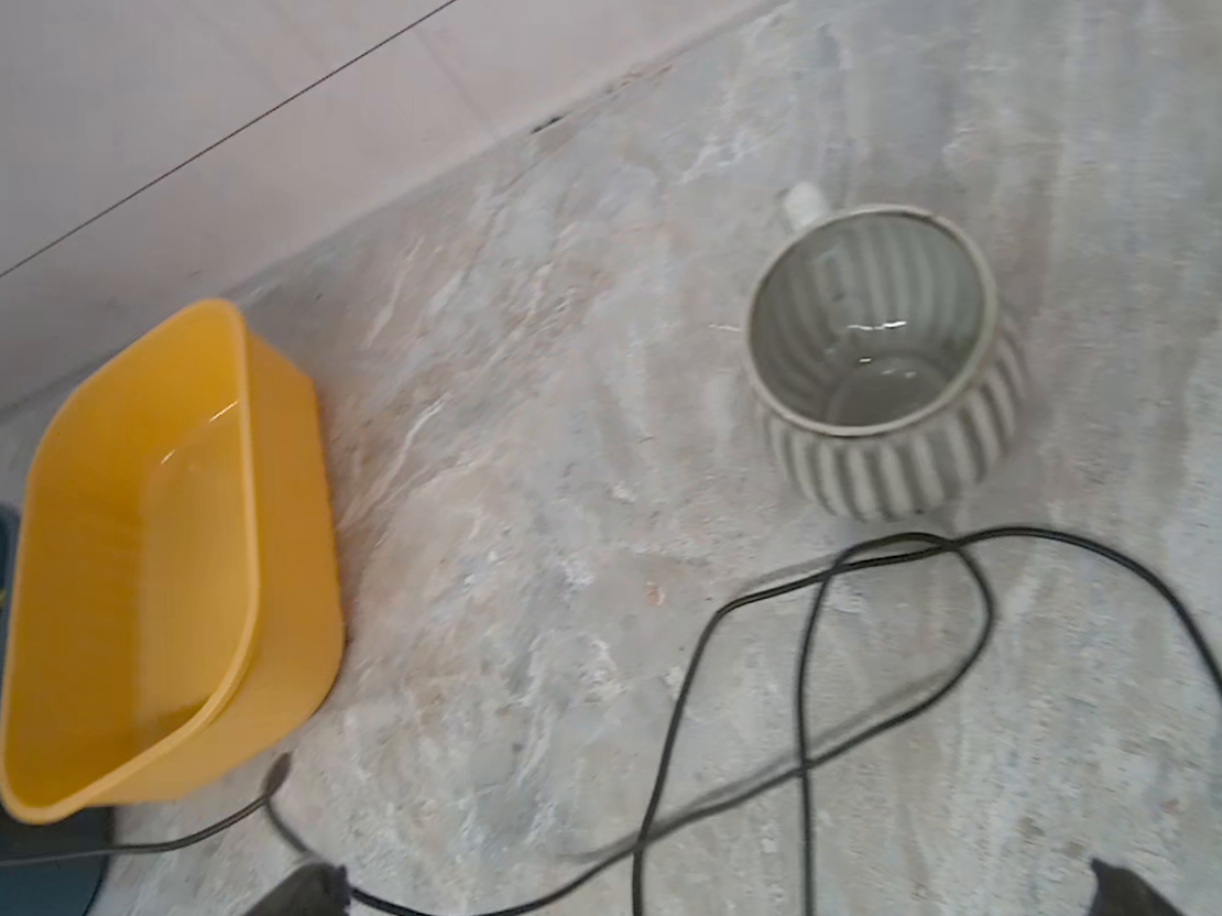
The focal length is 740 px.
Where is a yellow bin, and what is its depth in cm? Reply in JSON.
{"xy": [178, 613], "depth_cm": 43.4}
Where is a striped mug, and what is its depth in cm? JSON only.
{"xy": [831, 315], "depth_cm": 28.4}
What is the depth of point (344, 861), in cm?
33.8
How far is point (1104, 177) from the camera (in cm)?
31.7
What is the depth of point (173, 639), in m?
0.428
